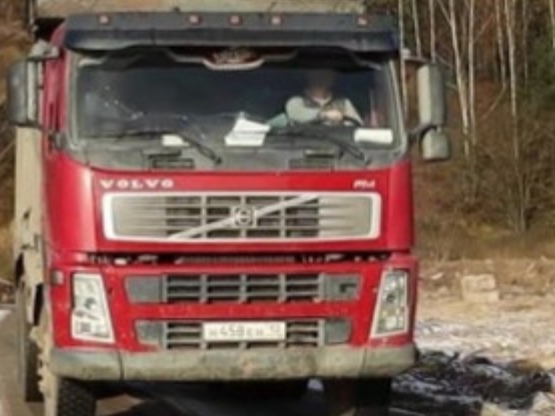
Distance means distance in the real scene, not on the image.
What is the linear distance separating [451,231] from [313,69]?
37.7 m

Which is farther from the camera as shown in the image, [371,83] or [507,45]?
[507,45]

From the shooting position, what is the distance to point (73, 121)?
8.25m

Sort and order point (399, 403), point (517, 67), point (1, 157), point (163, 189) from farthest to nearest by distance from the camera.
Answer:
point (517, 67), point (1, 157), point (399, 403), point (163, 189)

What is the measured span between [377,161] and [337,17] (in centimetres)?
108

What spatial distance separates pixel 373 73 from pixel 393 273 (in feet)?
4.62

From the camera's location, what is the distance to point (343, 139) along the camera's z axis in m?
8.39

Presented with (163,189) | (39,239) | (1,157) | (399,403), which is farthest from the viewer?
(1,157)

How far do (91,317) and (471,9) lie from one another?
45.2 m

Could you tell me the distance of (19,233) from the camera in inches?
456

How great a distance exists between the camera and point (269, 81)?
27.8ft

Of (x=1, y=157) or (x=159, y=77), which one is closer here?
(x=159, y=77)

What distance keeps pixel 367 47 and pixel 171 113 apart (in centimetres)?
143

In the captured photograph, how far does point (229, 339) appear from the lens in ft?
26.7

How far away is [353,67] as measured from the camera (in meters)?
8.64

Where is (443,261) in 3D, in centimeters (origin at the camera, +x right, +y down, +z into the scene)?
(510, 162, 3881)

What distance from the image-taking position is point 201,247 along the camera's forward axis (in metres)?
8.02

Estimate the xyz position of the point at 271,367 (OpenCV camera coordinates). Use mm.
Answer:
(-43, 1036, 8172)

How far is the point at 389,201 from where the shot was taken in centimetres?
840

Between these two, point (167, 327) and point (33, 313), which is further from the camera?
point (33, 313)

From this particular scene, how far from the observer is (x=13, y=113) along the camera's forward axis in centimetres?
881

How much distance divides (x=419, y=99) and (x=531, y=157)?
39.9 meters

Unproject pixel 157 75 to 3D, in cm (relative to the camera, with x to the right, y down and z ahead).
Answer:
(-82, -90, 838)
